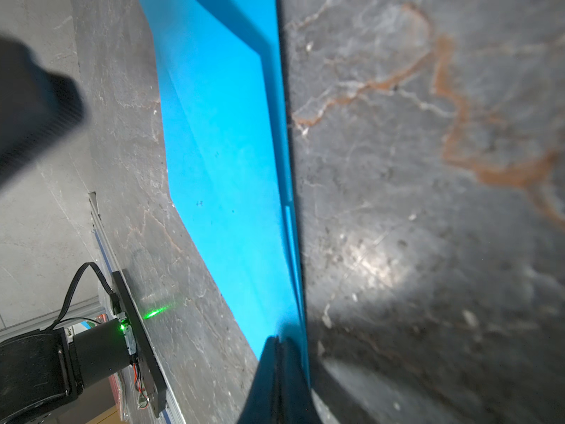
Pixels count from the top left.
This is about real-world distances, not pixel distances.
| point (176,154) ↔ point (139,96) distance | 7.7cm. |
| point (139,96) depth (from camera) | 17.5cm. |
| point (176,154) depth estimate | 13.6cm. |
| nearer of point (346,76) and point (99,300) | Point (346,76). |
